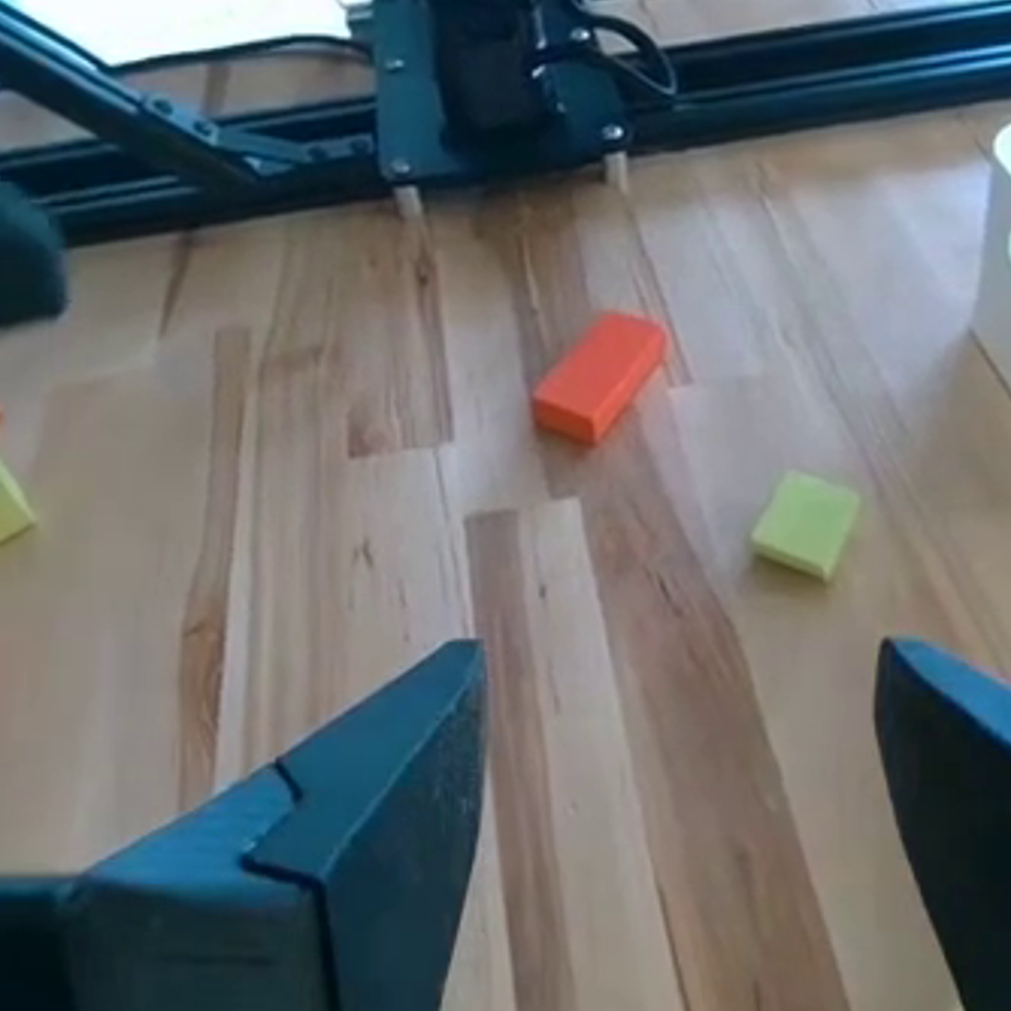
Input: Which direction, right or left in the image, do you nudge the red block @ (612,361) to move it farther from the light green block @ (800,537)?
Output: Left
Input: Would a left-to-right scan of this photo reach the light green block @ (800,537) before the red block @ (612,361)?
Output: No
